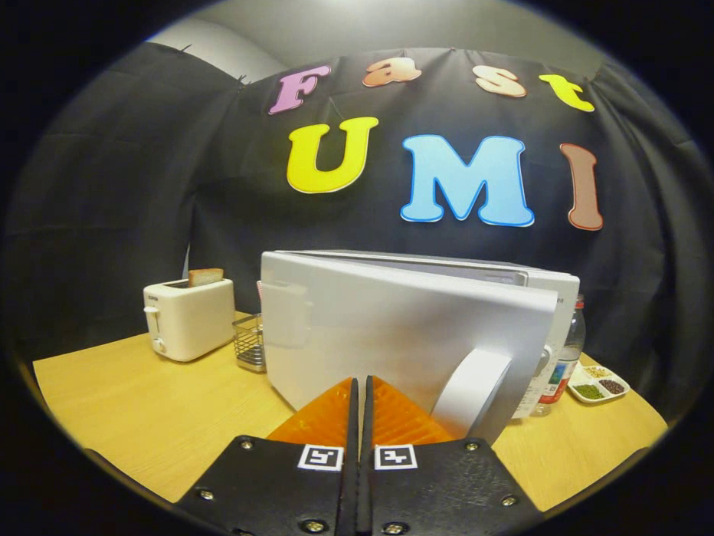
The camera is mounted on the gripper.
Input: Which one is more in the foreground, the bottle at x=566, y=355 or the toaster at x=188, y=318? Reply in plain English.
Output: The bottle is nearer the lens.
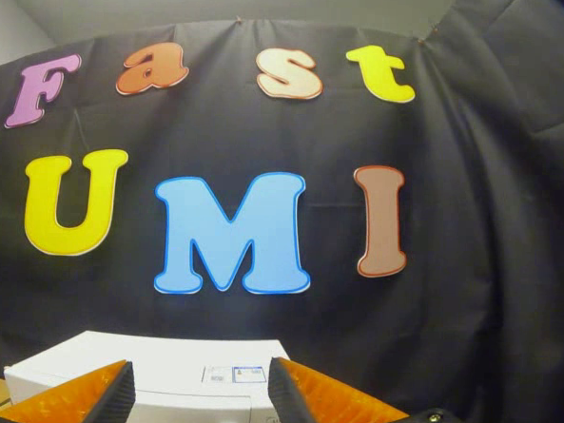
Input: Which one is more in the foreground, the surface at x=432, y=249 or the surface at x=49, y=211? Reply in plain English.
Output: The surface at x=49, y=211 is nearer the lens.
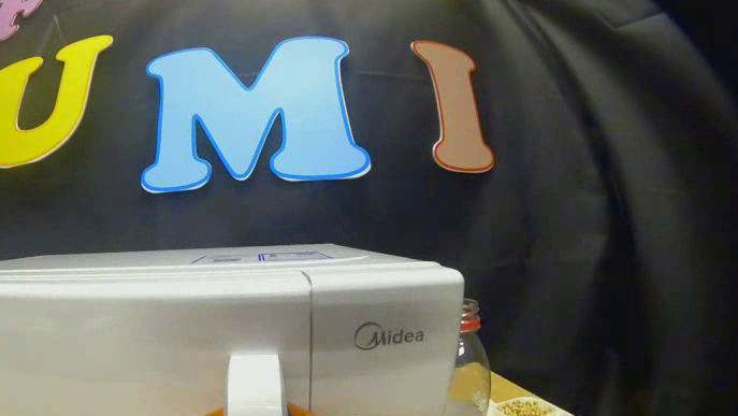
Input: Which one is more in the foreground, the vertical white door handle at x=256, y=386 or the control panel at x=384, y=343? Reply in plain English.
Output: The vertical white door handle is nearer the lens.
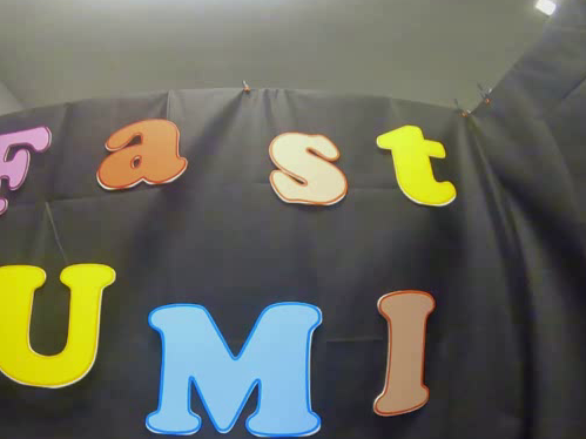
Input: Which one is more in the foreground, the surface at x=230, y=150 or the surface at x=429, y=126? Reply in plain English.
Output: The surface at x=230, y=150 is nearer the lens.
